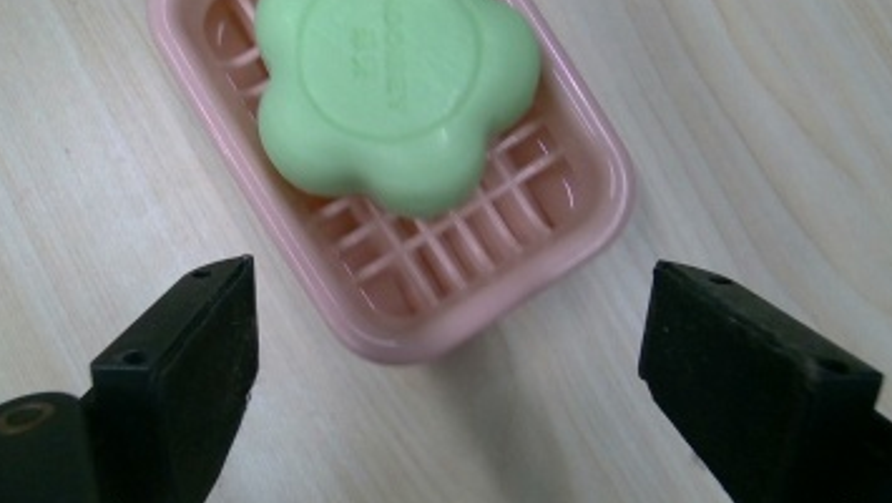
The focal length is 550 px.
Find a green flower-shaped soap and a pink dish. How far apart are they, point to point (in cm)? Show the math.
Green flower-shaped soap: pixel (400, 76), depth ≈ 11.3 cm
Pink dish: pixel (569, 242), depth ≈ 13.2 cm
Difference across the image ≈ 5.3 cm
Depth difference = 13.2 - 11.3 = 1.9 cm
Total distance = √(difference across the image² + depth difference²) = √(5.3² + 1.9²) = 5.6 cm
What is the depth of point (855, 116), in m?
0.160
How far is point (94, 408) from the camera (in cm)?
6.4
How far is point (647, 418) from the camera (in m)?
0.161
